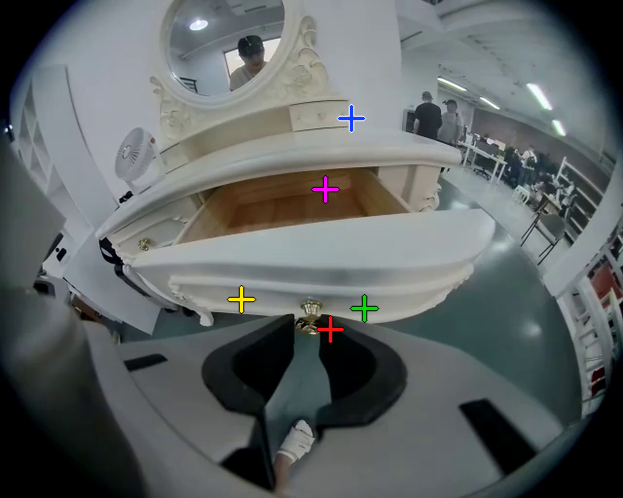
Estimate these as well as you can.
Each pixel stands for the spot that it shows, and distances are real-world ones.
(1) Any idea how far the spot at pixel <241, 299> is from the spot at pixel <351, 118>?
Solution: ~20.6 inches
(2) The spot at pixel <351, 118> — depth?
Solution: ~13.8 inches
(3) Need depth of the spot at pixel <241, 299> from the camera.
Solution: ~4.8 inches
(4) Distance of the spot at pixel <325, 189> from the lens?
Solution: ~13.4 inches
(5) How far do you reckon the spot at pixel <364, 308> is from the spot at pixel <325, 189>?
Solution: ~11.8 inches
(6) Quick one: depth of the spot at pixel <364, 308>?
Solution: ~4.3 inches
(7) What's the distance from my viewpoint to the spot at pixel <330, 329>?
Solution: ~2.7 inches
